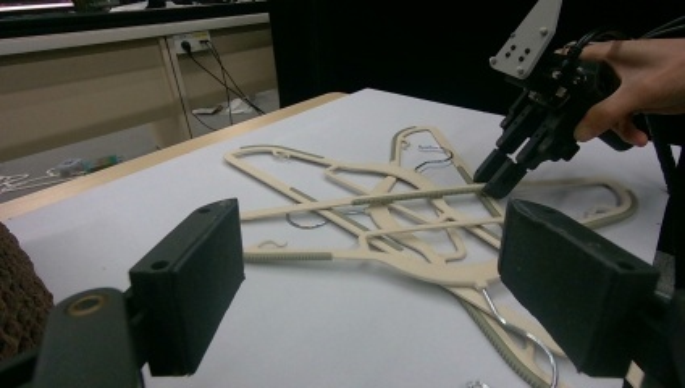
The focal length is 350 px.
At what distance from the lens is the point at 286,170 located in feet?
1.418

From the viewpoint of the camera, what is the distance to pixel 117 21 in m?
1.271

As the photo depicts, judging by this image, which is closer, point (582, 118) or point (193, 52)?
point (582, 118)

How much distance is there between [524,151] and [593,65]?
86 millimetres

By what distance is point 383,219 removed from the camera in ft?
1.104

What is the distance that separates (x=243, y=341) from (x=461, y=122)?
0.456 m

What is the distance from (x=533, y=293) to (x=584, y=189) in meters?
0.360

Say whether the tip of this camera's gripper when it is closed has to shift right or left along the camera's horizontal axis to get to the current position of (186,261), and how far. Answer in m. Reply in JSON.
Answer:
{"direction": "left", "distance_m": 0.040}

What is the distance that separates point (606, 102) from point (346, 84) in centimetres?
119.6

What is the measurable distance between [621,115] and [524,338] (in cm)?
20.2

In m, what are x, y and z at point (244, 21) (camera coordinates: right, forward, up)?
(-0.451, 1.604, 0.793)

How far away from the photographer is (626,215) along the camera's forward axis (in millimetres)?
333

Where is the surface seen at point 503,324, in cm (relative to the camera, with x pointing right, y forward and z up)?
(10.8, 23.5, -8.8)

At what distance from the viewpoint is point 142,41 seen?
136.6cm

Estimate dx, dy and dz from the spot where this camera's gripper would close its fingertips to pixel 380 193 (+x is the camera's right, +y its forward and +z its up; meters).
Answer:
(0.030, 0.258, 0.009)

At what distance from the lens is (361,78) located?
1.332 metres

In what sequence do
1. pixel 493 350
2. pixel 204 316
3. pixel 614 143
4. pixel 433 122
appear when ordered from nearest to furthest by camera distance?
pixel 204 316 → pixel 493 350 → pixel 614 143 → pixel 433 122

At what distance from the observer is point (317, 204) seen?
35.8cm

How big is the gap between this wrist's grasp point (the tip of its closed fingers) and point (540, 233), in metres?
0.048

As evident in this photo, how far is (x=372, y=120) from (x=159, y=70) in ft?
4.153

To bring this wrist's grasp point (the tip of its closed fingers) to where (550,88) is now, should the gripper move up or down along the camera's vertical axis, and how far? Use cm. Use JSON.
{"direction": "up", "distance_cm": 10.3}

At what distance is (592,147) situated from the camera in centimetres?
45.8

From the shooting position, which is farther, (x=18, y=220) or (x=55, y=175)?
(x=55, y=175)

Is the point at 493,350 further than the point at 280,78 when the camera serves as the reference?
No

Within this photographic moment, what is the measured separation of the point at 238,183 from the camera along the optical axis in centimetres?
40.8

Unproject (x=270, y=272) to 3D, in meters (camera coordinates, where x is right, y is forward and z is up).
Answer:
(-0.059, 0.284, -0.063)

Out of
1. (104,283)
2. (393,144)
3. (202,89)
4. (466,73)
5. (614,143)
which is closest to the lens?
(104,283)
